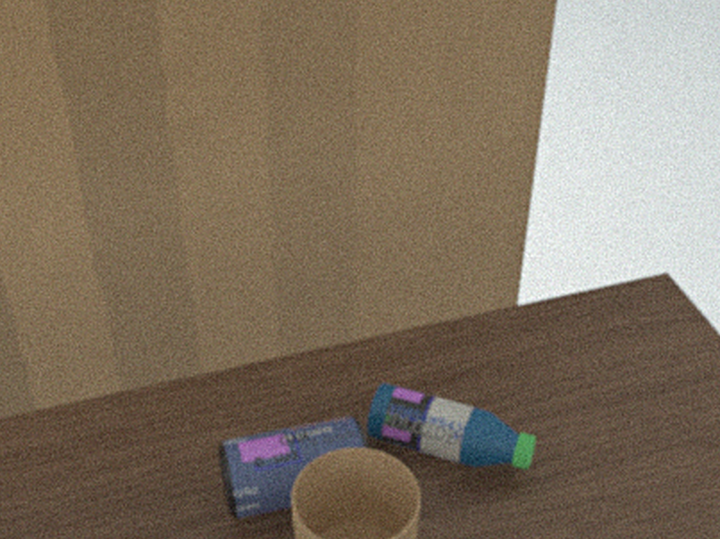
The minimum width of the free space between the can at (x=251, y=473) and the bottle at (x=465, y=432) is 0.5 inches.
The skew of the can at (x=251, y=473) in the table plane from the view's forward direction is 75°.
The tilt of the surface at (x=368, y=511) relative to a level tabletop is 83°.
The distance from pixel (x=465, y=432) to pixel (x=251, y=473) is 7.5 inches.
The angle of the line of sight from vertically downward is 51°.
